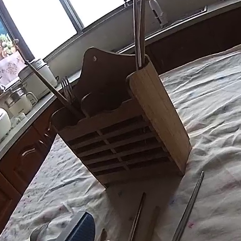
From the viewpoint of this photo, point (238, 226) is 183 mm away.
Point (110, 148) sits 315 mm from the camera.
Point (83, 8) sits 2089 mm from the camera.
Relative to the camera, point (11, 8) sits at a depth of 2268 mm.
